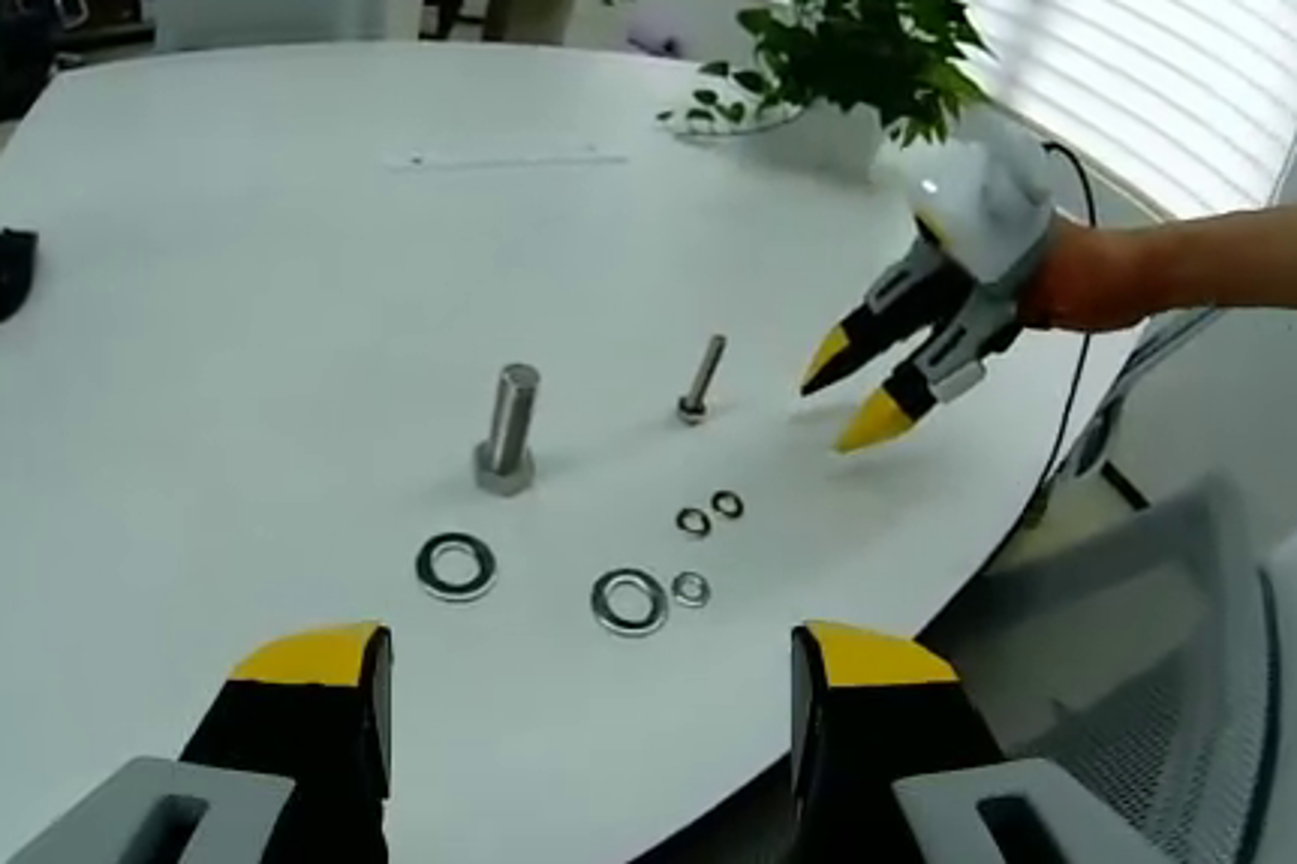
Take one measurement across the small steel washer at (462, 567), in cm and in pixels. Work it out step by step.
Actual size: about 3.6 cm
Opposite edges: (416, 567), (495, 567)
Apparent size = 495 - 416 = 79 px
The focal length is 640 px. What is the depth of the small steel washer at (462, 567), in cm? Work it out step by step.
Depth = focal length * actual size / apparent size = 640 * 3.6 / 79 = 29.2 cm
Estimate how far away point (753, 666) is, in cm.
26.5
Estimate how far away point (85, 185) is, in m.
0.472
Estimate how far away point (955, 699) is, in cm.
7.3
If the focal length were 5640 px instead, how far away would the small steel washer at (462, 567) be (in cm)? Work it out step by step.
Depth = focal length * actual size / apparent size = 5640 * 3.6 / 79 = 257.0 cm
